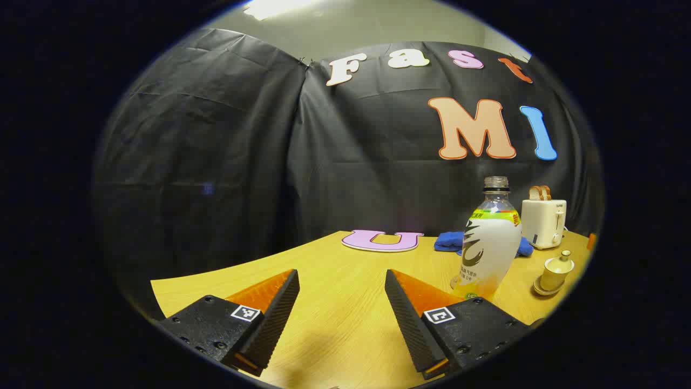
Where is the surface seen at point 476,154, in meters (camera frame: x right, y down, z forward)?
(0.532, -0.204, 0.548)

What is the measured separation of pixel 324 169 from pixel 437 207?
1.927 ft

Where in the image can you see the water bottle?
(489, 248)

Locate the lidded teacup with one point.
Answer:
[556, 272]

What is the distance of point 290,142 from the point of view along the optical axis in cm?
87.0

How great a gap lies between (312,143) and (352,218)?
49.6 cm

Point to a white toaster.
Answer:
[542, 221]

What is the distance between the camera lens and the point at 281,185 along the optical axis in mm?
822

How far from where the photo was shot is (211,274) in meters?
0.276

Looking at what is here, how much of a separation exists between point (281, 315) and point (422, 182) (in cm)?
73.4

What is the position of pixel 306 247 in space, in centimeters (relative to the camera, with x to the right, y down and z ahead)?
(-15.4, 20.6, 60.0)

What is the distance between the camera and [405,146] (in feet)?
2.333

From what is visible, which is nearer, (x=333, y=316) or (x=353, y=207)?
(x=333, y=316)

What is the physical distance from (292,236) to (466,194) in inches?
34.48

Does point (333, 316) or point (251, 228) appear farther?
point (251, 228)

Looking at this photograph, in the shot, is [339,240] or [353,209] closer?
[339,240]

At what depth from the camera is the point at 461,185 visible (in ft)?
2.005

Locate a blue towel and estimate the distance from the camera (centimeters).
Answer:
(450,242), 47.2 centimeters

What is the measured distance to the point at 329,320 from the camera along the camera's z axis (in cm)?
19.8

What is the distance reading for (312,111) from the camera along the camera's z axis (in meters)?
0.888

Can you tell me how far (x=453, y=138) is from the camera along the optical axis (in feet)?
1.901
